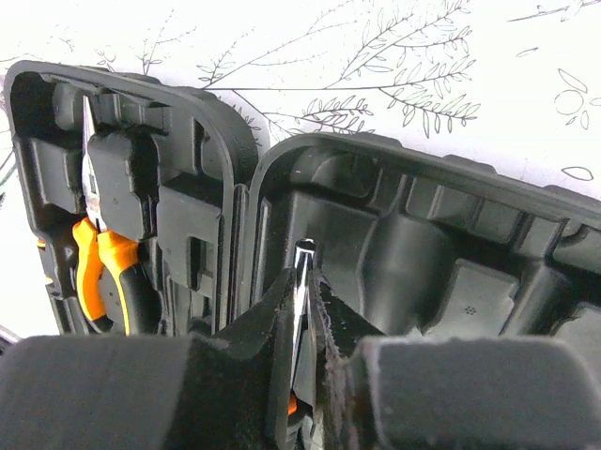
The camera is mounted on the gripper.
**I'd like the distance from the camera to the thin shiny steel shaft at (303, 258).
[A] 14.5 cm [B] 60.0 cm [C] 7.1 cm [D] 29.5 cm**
[A] 14.5 cm

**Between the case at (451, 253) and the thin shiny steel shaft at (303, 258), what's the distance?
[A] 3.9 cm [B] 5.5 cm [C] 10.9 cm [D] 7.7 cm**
[B] 5.5 cm

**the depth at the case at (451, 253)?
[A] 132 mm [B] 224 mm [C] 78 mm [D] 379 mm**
[A] 132 mm

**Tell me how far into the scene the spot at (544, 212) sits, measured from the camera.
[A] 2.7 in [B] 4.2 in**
[B] 4.2 in

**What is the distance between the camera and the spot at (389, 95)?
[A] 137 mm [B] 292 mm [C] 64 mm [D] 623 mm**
[A] 137 mm

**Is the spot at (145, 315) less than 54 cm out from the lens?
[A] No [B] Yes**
[B] Yes

